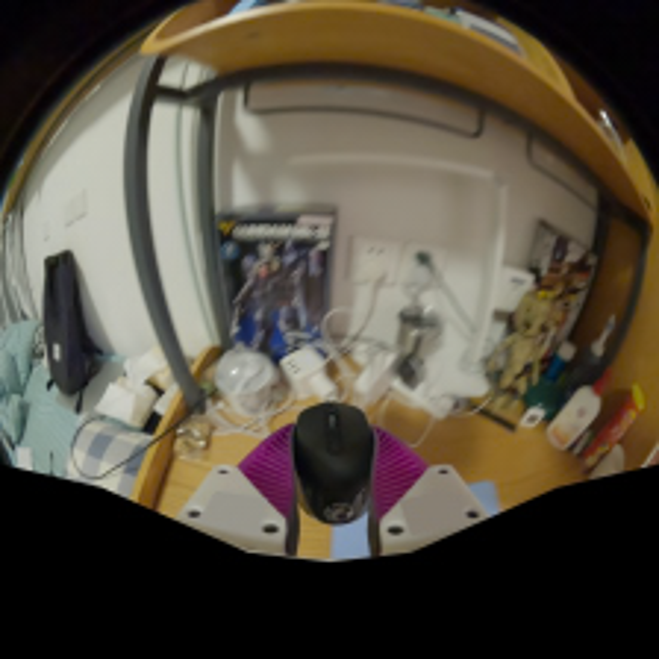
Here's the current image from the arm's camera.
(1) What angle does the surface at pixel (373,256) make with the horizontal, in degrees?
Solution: About 84°.
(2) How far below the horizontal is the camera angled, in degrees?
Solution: About 37°.
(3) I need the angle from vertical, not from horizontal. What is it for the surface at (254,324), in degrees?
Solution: About 2°.
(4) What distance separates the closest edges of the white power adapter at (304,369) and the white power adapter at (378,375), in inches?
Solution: About 1.1 inches.
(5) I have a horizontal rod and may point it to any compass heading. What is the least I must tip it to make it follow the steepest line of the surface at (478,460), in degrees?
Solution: About 0°.
